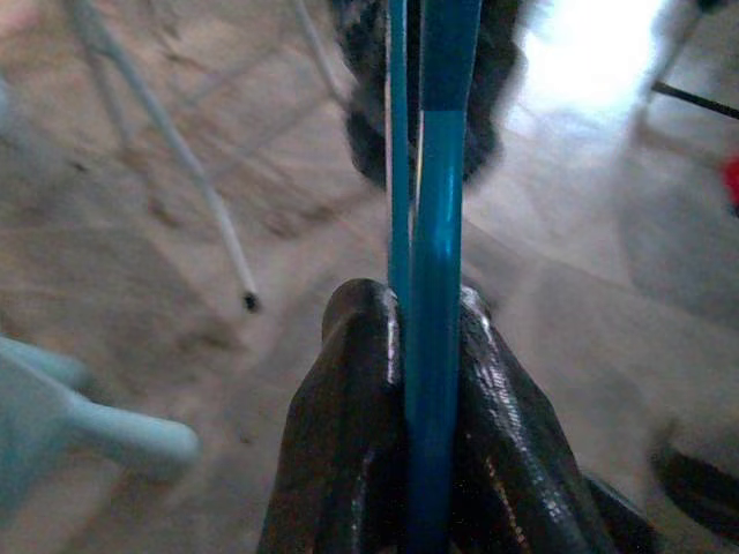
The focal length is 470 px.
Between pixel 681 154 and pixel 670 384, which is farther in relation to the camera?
pixel 681 154

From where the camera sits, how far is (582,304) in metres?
0.839

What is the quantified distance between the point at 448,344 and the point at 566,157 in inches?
42.02

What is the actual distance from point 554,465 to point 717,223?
109.0 centimetres

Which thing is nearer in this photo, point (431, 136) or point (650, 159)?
point (431, 136)

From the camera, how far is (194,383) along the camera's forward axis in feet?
2.644

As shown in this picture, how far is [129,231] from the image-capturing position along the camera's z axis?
95.2 cm

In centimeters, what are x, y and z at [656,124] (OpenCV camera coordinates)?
(64.8, -35.4, 105.4)

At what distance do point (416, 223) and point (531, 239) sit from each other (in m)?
0.895

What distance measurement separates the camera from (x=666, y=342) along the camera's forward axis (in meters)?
0.813

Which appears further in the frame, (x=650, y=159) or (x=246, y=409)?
(x=650, y=159)

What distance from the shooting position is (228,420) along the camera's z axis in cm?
77.7

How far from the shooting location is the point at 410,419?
59 millimetres

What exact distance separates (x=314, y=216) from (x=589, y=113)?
2.256 feet

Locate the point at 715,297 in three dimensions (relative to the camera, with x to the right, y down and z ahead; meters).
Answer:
(0.627, 0.034, 0.845)

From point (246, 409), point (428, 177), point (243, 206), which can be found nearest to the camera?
point (428, 177)

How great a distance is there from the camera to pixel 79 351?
0.839 metres

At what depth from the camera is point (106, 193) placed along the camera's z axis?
3.302 feet

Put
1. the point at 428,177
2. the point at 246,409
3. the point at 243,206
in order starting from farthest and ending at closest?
the point at 243,206 → the point at 246,409 → the point at 428,177

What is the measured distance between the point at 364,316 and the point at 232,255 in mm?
810

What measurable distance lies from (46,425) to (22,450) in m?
0.029

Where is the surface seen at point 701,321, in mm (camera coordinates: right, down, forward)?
(589, 77, 828)

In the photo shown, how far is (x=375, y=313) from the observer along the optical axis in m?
0.072
